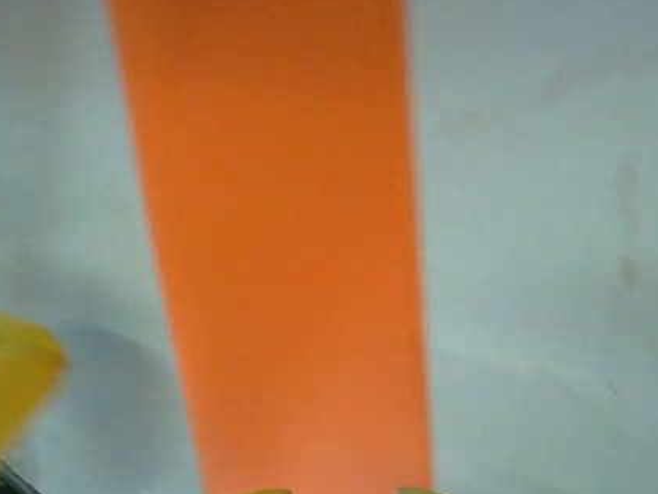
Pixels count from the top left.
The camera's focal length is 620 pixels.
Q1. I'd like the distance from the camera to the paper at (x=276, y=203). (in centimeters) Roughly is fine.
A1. 16

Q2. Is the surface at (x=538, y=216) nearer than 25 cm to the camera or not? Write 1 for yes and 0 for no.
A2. 1

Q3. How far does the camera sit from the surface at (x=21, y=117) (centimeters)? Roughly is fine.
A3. 25

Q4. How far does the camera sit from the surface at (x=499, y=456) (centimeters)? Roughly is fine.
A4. 13

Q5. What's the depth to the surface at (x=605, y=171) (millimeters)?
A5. 107

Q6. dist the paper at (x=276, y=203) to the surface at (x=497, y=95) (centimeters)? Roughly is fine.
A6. 7

